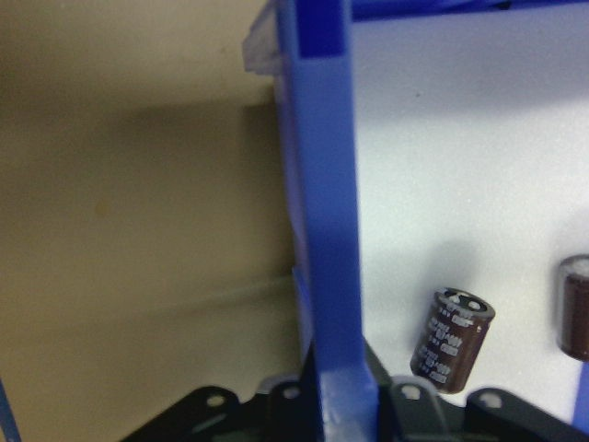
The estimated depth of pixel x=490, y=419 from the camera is 10.1 cm.
